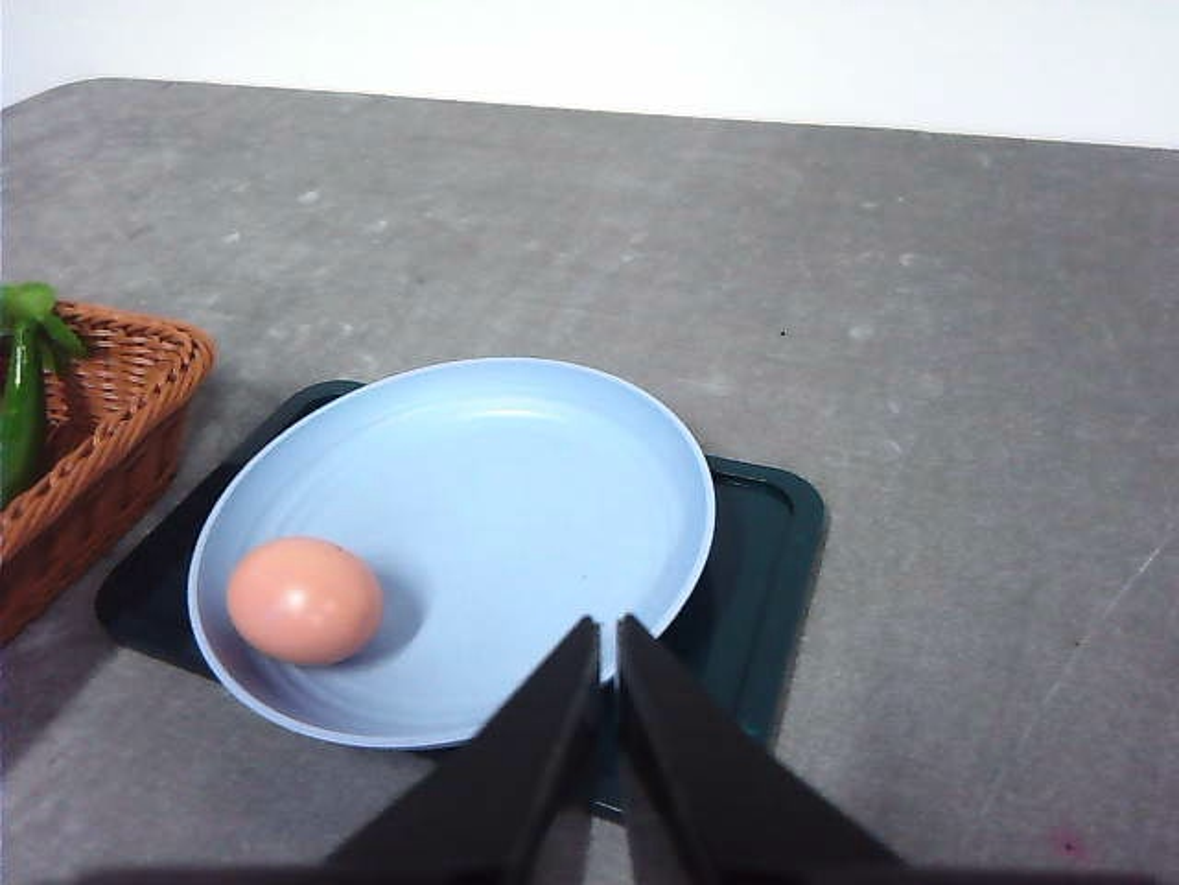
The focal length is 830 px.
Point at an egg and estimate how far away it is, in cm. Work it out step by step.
Position in the image: (304, 600)
Edges: (227, 601), (382, 601)
Size in pixels = 382 - 227 = 155 px
Physical size ≈ 5.2 cm
Distance from the camera = focal length × physical size / size in pixels = 830 × 5.2 / 155 = 27.8 cm
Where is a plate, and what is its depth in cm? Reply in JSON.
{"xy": [518, 496], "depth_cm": 36.1}
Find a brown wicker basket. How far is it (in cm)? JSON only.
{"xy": [107, 493], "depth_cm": 34.3}
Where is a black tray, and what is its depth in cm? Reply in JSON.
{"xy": [734, 635], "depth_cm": 30.8}
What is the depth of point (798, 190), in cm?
58.0
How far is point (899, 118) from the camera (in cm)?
64.1
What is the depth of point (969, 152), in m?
0.61
